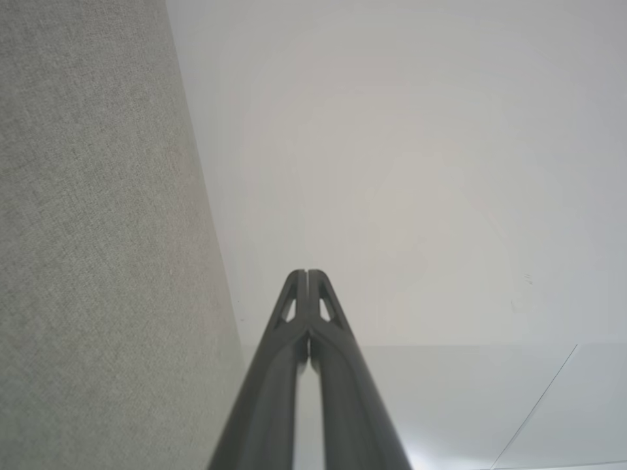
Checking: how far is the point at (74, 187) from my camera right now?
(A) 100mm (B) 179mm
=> B
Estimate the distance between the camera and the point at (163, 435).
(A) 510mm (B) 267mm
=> B
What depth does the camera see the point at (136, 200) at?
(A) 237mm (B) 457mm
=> A
